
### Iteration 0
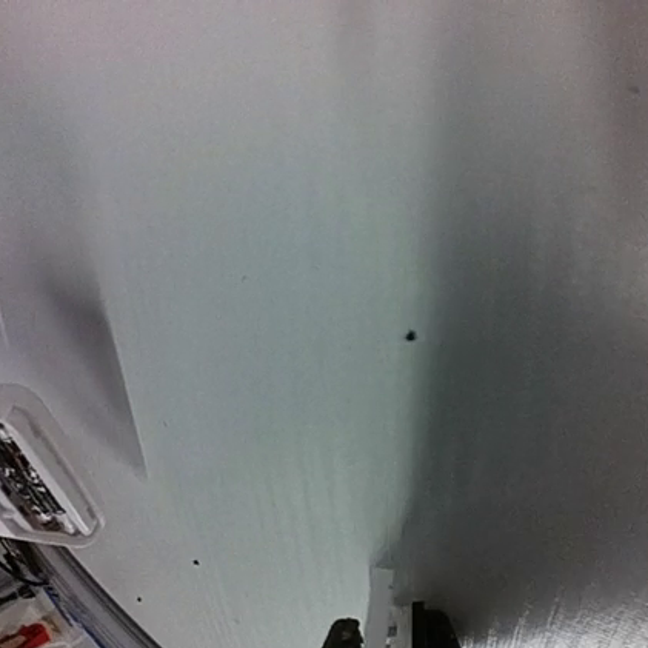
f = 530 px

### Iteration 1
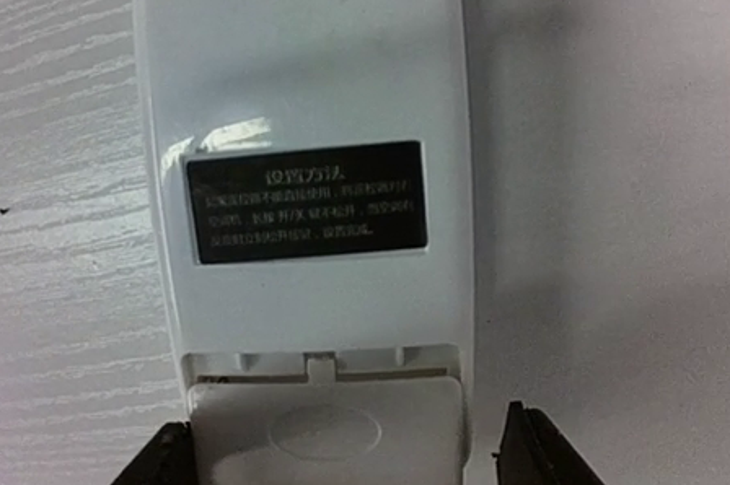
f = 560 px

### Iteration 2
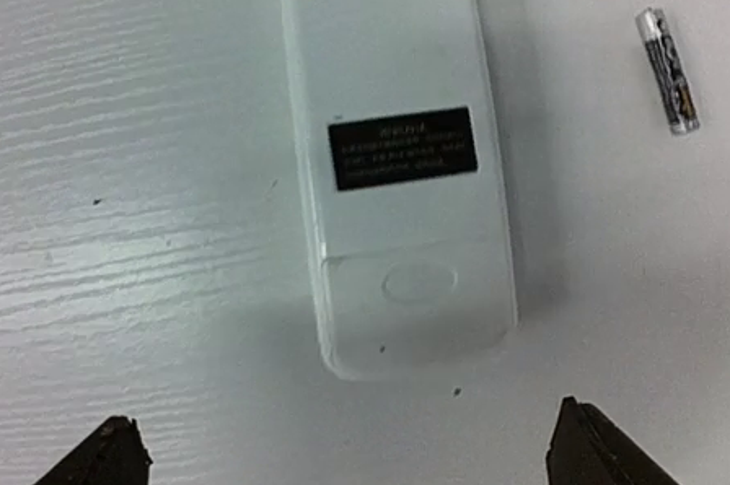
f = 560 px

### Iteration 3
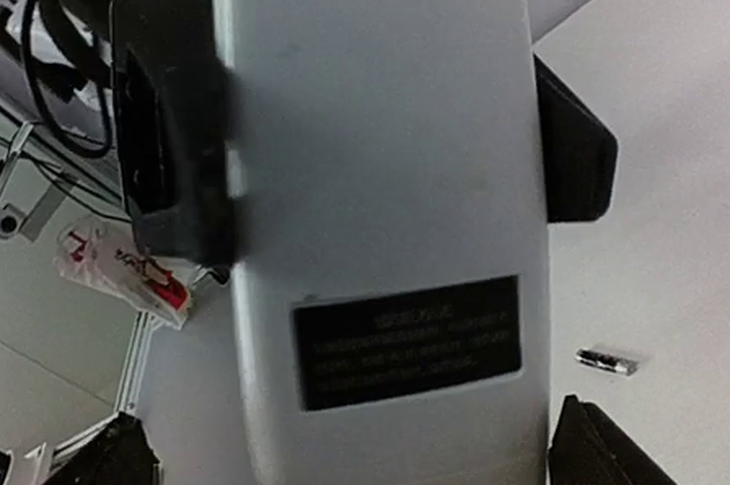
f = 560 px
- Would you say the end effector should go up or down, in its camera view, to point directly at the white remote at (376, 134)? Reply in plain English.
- To point straight at the white remote at (376, 134), the robot's hand shifts in its camera picture up.
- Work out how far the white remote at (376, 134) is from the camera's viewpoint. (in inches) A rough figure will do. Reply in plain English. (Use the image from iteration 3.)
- The picture puts the white remote at (376, 134) at a depth of 3 in.
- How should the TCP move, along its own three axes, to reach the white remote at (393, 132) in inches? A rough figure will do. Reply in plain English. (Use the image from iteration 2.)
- The three-part move needed to put the fingertips on the white remote at (393, 132) is 1 in right, 1 in up and 3 in forward.
